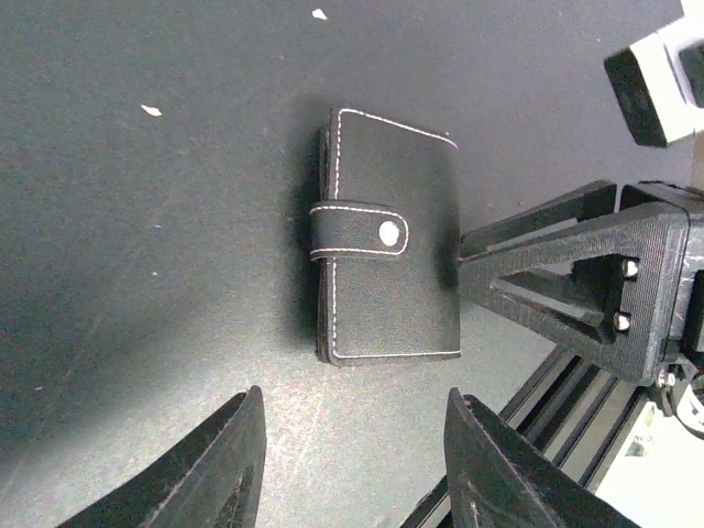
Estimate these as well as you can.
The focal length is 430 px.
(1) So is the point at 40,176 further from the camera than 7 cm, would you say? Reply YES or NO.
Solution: YES
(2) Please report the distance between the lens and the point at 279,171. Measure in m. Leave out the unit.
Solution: 0.176
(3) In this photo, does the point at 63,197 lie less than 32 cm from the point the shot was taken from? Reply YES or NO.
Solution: YES
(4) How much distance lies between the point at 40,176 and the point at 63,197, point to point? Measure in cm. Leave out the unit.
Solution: 0.8
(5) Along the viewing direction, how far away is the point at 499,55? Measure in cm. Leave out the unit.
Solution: 27.0
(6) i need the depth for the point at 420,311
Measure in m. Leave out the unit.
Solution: 0.185
